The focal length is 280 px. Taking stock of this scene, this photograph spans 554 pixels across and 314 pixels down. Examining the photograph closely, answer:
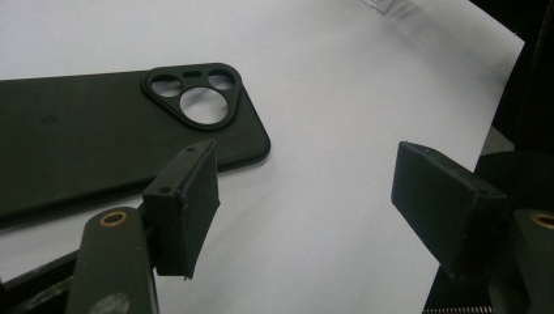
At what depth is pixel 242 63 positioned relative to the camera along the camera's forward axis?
22.1 cm

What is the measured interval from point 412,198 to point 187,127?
12.3cm

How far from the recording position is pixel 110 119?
0.496ft

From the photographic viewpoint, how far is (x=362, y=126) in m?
0.229

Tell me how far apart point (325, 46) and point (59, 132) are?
0.726 ft

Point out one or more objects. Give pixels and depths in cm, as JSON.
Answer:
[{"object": "black phone case", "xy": [118, 131], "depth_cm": 14.9}]

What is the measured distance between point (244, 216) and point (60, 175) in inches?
3.57

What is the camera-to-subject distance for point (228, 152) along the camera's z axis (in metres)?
0.166

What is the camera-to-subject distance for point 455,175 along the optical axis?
0.076 m

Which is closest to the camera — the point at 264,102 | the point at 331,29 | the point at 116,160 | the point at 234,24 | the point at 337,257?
the point at 116,160

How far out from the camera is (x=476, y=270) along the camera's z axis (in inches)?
2.90

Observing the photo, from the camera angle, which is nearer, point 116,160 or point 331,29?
point 116,160

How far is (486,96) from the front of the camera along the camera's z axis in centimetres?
32.2

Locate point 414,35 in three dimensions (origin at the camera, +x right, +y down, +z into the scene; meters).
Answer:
(0.165, -0.145, 0.337)

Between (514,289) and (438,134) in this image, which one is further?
(438,134)

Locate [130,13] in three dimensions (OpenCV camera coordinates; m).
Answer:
(-0.109, -0.107, 0.209)

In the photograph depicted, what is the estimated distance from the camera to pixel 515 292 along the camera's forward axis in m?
0.064

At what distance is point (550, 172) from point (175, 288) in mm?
313
